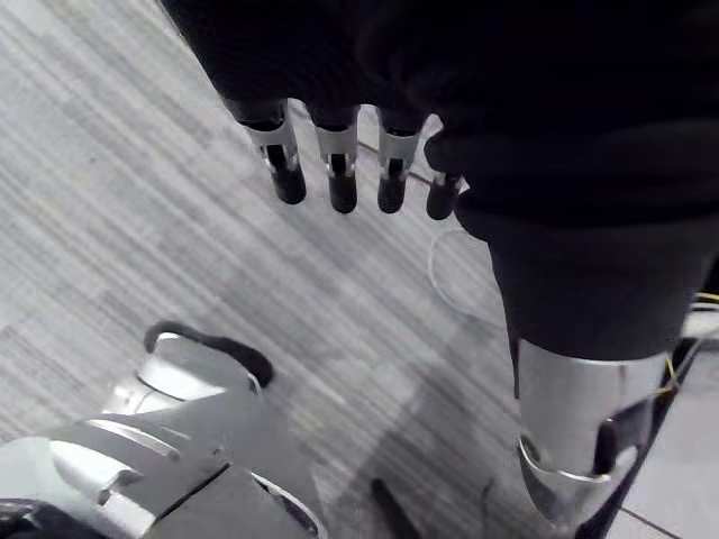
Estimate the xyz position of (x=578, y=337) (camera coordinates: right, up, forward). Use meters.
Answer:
(0.043, -0.012, 0.069)

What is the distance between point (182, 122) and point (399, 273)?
1.531ft

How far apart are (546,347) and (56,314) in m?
0.664

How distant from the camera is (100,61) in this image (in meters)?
0.555

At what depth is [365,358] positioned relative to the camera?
62.8cm

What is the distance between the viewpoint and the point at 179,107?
0.581m

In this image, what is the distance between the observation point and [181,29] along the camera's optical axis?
6.4 cm

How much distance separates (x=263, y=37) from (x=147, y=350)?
1.949ft

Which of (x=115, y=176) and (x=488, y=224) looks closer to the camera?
(x=488, y=224)

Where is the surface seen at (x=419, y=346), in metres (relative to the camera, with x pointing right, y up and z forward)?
(0.098, -0.130, 0.659)

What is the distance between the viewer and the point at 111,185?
0.543 m

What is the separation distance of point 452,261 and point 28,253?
70.9cm

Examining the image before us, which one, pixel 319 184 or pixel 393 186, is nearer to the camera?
pixel 393 186

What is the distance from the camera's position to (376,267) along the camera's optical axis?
2.131 ft

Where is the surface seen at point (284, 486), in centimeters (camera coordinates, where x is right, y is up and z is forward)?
(-6.0, -14.6, 23.8)

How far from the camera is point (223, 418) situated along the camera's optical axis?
27.3 cm

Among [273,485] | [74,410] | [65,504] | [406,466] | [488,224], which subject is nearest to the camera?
[488,224]

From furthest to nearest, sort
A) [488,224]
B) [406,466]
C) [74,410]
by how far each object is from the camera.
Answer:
[406,466], [74,410], [488,224]

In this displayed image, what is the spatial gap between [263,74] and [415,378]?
634 millimetres

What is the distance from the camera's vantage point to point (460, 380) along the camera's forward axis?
2.214 feet

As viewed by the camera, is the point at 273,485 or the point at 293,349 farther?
the point at 293,349

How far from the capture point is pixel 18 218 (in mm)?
502

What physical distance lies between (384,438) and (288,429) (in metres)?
0.177
